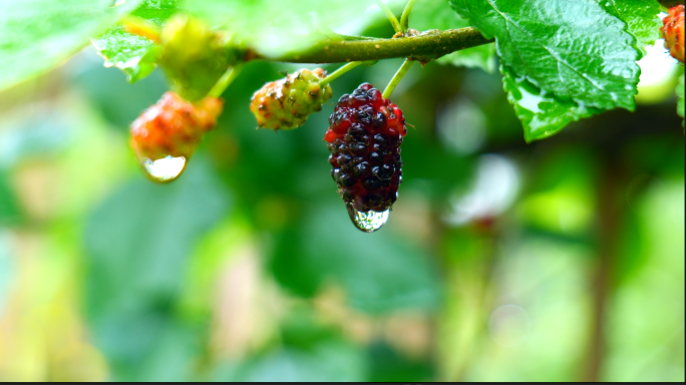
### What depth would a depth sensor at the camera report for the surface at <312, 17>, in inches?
3.7 inches

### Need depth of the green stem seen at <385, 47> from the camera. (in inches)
4.4 inches

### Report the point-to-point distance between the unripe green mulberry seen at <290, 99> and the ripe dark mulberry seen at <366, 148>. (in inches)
0.7 inches

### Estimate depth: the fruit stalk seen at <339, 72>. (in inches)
5.0 inches

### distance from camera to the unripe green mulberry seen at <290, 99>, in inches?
5.0 inches

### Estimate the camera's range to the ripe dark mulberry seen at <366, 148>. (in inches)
5.3 inches

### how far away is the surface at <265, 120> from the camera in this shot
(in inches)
5.1 inches

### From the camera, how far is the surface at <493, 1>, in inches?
4.7 inches

